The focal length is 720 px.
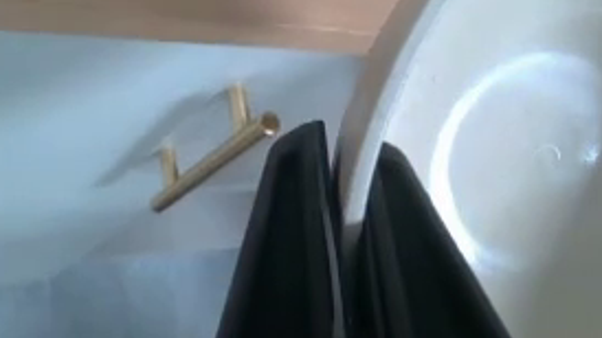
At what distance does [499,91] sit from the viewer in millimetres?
183

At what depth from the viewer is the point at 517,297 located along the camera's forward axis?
19.2 cm

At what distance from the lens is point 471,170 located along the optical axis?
0.611 ft

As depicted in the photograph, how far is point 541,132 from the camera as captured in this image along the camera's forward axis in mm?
191

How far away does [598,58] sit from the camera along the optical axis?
0.617ft

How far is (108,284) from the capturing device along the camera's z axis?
94.9cm

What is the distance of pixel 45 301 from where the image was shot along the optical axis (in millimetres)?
896

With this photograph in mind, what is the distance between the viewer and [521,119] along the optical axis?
188 millimetres

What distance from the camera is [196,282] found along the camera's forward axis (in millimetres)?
1020
